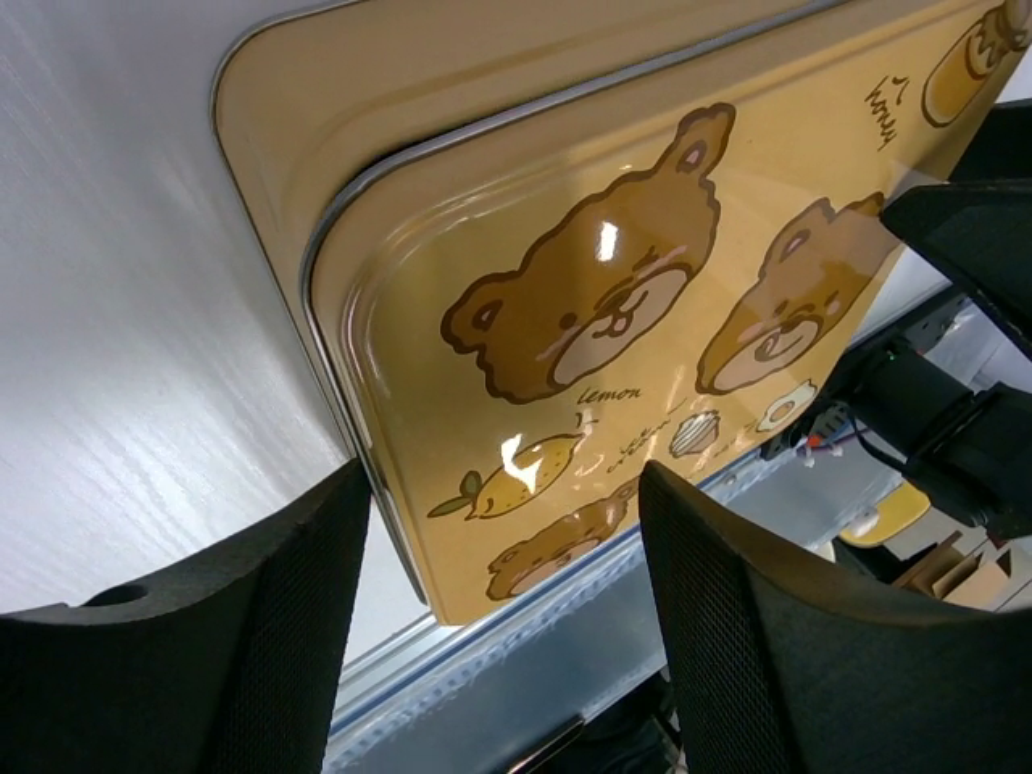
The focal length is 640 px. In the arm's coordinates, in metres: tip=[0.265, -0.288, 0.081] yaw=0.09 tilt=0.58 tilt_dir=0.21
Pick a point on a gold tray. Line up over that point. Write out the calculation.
Gold tray: pixel (621, 273)
Where the gripper would land: (498, 462)
Offset right in the picture: about 0.027 m
Offset up in the picture: about 0.047 m
Picture right, in the arm's axes = (cos(yaw), sin(yaw)) = (cos(0.09), sin(0.09)) = (0.996, 0.090)
Picture up, in the arm's axes = (-sin(yaw), cos(yaw)) = (-0.090, 0.996)
Move = offset right * picture right + offset up * picture up = 0.027 * (0.996, 0.090) + 0.047 * (-0.090, 0.996) = (0.023, 0.049) m
New position = tip + move = (0.265, -0.288) + (0.023, 0.049) = (0.288, -0.239) m
Distance to move = sqrt(0.023^2 + 0.049^2) = 0.054 m
Lined up to begin with (within 0.02 m)? 0.054 >= 0.02, so no
